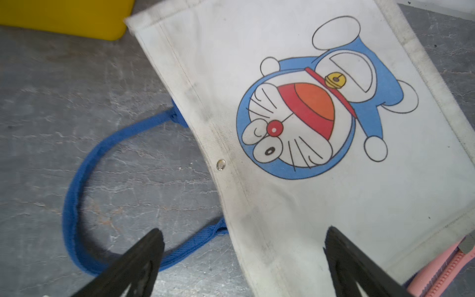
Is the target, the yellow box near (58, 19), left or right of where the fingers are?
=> In this image, the yellow box near (58, 19) sits on the gripper's left.
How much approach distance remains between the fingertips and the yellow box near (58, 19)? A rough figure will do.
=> In the pointing direction, the distance still to close between the jaws and the yellow box near (58, 19) is 166mm.
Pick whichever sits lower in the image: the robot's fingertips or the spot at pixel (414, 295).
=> The spot at pixel (414, 295) is lower in the image.
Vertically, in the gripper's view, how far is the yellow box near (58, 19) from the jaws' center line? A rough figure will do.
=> Measured in the wrist cam image, the yellow box near (58, 19)'s vertical distance from the end effector's aim line is 122mm up.
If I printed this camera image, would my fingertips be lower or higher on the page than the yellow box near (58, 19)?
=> In the camera image, the fingertips appear lower than the yellow box near (58, 19).
